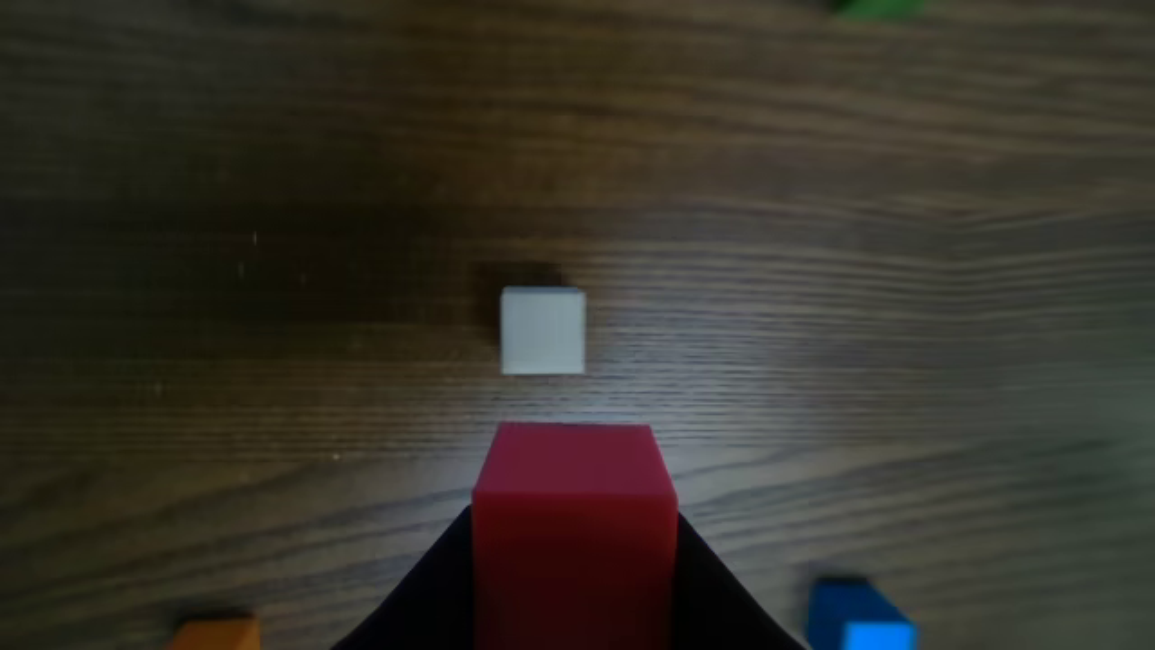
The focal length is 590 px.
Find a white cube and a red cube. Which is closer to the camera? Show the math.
White cube: pixel (540, 333), depth ≈ 19.1 cm
Red cube: pixel (576, 515), depth ≈ 8.1 cm
Depths: 8.1 < 19.1
Closer: red cube
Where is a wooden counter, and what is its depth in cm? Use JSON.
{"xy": [271, 215], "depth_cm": 19.6}
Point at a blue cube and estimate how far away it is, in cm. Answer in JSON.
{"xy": [858, 612], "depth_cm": 21.6}
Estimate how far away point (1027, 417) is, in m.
0.23
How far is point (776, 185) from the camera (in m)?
0.21
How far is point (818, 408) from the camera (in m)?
0.22
